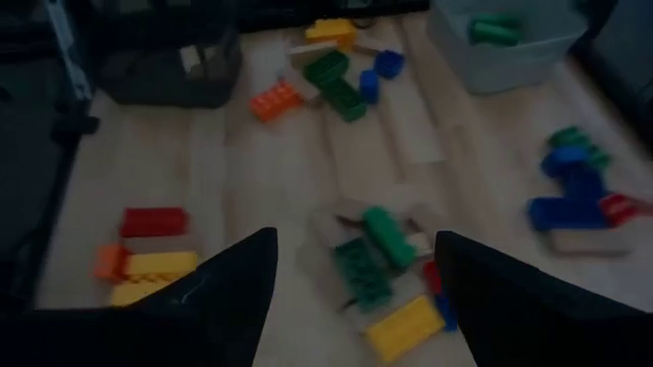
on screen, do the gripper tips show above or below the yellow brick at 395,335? The gripper tips appear above the yellow brick at 395,335 in the image.
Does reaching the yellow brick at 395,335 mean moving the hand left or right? For the yellow brick at 395,335, it's right.
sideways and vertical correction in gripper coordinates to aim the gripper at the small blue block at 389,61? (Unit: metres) Go 0.074 m right and 0.055 m up.
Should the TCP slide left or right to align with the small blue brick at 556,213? From what I can see, right.
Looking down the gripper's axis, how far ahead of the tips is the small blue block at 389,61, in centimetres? I'd say 41.2 cm.
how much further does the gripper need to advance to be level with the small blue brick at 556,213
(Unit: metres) 0.218 m along the approach axis.
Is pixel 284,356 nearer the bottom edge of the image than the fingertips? Yes.
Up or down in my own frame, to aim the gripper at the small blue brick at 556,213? The gripper should go down.
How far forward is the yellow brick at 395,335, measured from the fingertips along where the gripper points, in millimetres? 132 mm.
